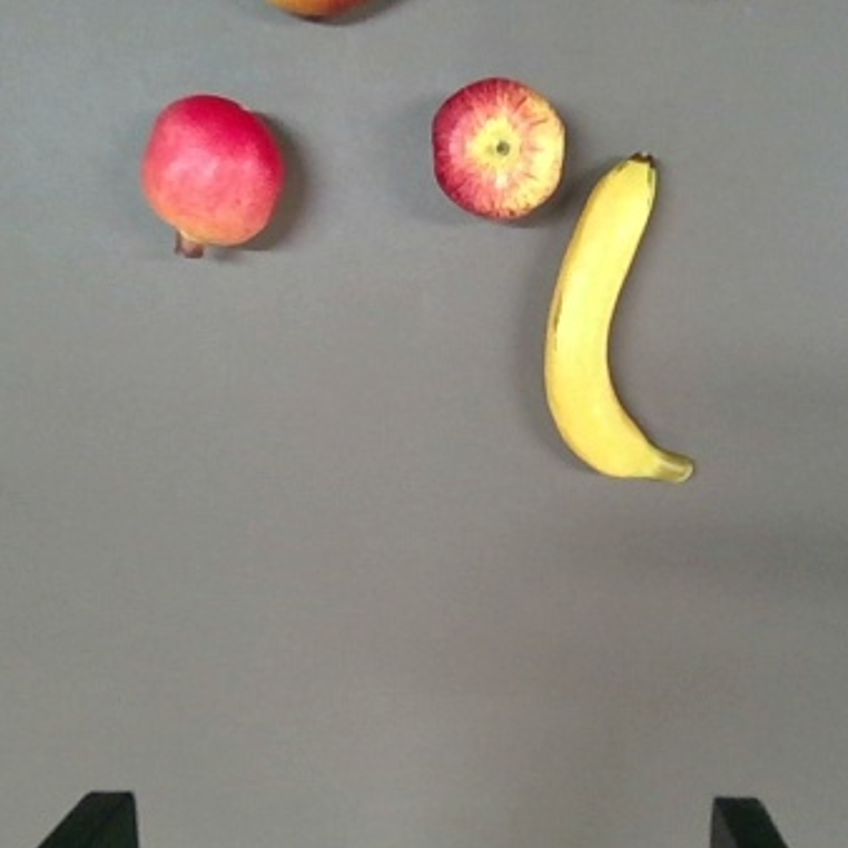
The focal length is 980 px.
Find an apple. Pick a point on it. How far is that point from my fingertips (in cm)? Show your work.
Where the fingertips would meet: at (423, 847), depth ≈ 16.4 cm
Apple: at (495, 131), depth ≈ 50.2 cm
Forward = object depth − fingertip depth = 50.2 − 16.4 = 33.8 cm
Right of the fingertips ≈ 1.6 cm
Down from the fingertips ≈ -24.2 cm
Distance = √(forward² + right² + down²) = √(33.8² + 1.6² + (-24.2)²) = 41.6 cm
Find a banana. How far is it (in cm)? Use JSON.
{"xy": [595, 425], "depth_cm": 56.8}
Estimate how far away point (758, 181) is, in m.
0.561
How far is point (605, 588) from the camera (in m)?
0.624
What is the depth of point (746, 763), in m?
0.648
